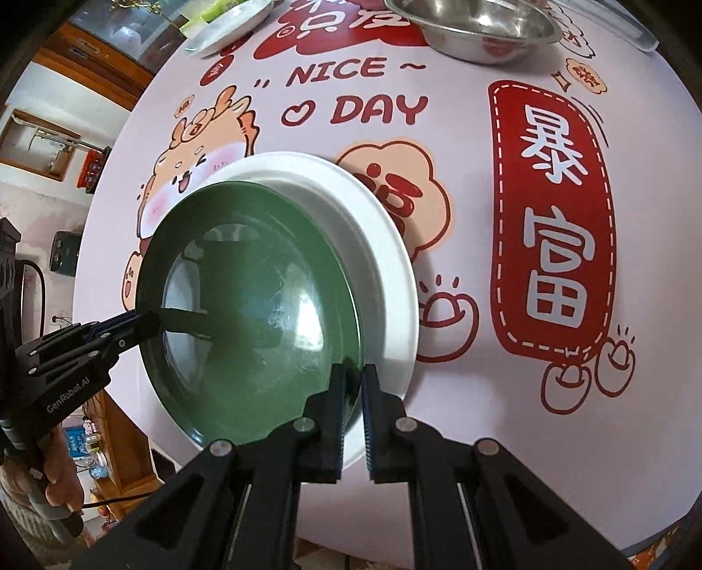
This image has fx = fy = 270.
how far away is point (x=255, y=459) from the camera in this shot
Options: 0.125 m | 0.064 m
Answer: 0.064 m
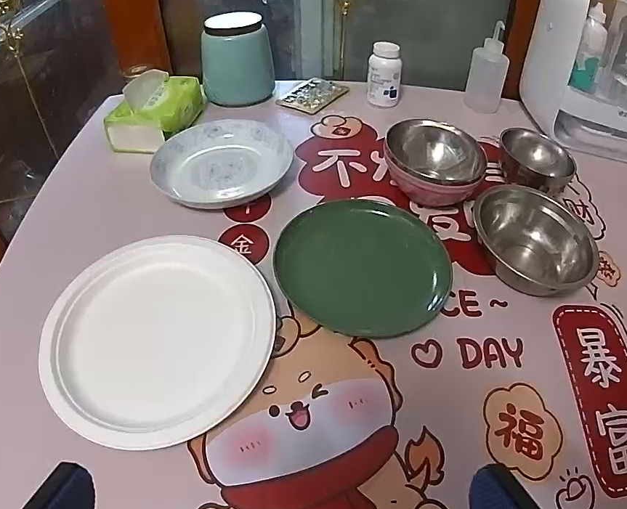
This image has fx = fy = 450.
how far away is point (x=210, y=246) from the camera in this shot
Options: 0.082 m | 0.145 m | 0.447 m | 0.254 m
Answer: 0.447 m
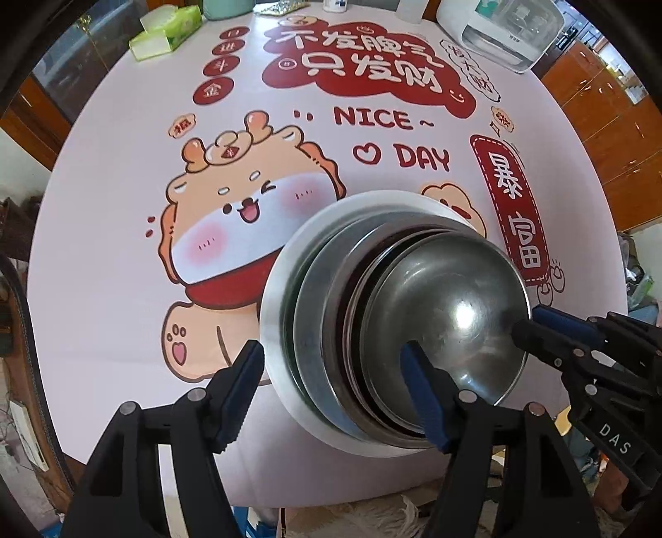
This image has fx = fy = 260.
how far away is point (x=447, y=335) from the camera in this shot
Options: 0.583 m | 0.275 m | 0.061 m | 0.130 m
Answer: 0.130 m
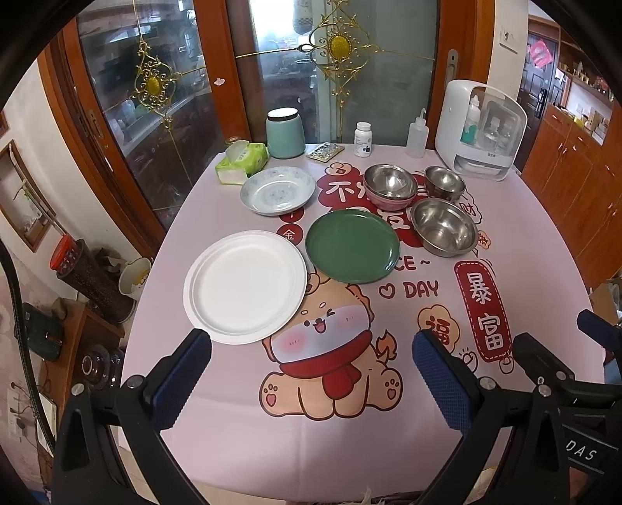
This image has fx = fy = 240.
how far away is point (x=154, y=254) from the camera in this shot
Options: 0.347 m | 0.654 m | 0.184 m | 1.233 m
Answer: 1.233 m
